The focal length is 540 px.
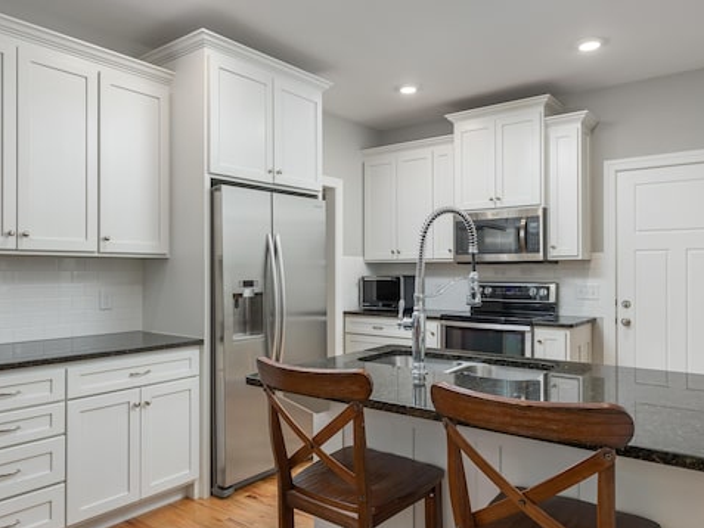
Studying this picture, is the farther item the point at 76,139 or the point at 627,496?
the point at 76,139

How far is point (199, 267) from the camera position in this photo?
304cm

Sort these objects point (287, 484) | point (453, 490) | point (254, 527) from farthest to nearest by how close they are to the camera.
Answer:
point (254, 527)
point (287, 484)
point (453, 490)

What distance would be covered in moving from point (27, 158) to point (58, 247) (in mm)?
448

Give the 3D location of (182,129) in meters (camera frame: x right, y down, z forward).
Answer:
(-0.99, -0.79, 3.17)

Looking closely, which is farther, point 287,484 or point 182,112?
point 182,112

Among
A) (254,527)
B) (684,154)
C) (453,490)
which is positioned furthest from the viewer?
(684,154)

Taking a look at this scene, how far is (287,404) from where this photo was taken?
10.9 ft

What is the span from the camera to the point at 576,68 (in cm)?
389

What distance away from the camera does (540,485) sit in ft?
3.74

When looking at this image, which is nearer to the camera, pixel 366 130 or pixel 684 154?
pixel 684 154

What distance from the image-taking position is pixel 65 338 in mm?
3006

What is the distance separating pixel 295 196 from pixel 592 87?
99.9 inches

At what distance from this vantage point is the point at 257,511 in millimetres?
2860

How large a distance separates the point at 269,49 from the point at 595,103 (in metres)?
2.58

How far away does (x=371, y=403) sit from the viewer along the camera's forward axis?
1.55 meters

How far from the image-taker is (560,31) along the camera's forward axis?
3286mm

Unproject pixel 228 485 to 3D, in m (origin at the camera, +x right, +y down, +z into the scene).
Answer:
(-0.70, 1.25, 3.04)

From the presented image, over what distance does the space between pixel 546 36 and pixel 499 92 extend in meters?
1.04

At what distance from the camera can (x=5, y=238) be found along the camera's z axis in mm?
2516

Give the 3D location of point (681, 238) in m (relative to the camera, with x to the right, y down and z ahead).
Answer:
(2.34, -0.18, 3.91)

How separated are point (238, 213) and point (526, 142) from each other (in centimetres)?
237

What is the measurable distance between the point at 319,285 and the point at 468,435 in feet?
6.88
